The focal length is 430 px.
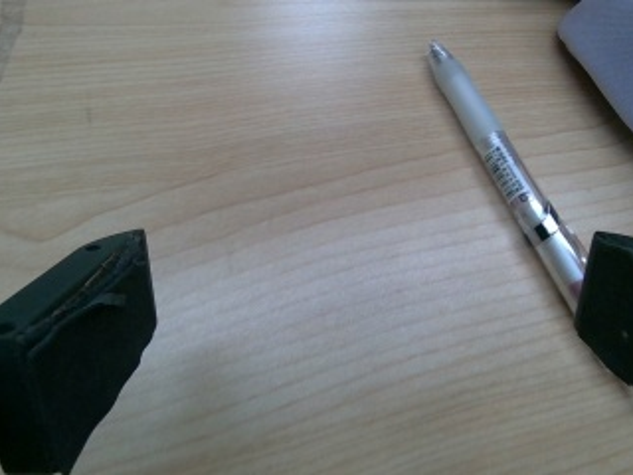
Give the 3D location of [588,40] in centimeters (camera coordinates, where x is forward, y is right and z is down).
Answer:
(17.1, 11.0, -8.0)

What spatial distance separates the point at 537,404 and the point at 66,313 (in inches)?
4.92

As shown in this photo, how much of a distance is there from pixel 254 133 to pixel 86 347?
112 millimetres

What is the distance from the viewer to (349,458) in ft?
0.381

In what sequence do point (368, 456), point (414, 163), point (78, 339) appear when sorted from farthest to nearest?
point (414, 163)
point (368, 456)
point (78, 339)

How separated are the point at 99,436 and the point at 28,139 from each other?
0.107 metres

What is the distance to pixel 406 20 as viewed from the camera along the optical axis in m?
0.194

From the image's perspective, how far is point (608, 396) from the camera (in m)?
0.127

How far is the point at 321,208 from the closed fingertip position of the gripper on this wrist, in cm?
4.1

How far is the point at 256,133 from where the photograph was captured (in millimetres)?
162

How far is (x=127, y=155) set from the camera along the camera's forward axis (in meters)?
0.154

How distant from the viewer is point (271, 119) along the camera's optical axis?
0.165 metres

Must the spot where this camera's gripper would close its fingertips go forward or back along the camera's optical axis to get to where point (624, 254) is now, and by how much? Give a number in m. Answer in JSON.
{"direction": "back", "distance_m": 0.039}

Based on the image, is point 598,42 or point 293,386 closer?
point 293,386

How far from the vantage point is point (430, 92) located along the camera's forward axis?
0.176 m

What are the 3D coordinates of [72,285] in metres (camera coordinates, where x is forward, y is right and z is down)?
(0.064, -0.037, 0.007)

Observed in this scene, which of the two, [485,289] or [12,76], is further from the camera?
[12,76]

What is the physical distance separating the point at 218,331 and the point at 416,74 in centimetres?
13.1

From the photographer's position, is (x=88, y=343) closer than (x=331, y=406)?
Yes

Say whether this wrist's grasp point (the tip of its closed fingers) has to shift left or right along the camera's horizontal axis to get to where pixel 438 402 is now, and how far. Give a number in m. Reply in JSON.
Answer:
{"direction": "right", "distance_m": 0.024}

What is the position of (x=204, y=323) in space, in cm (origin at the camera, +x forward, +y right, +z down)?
(13.0, -3.4, 2.6)

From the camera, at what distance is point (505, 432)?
0.121 metres

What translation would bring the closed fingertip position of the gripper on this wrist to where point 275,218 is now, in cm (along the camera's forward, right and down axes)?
(3.5, -2.5, -0.8)

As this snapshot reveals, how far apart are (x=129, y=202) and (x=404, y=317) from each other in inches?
3.89

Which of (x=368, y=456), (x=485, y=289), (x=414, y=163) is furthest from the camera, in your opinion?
(x=414, y=163)

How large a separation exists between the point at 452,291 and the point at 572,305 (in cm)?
3.8

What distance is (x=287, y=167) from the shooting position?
0.511 feet
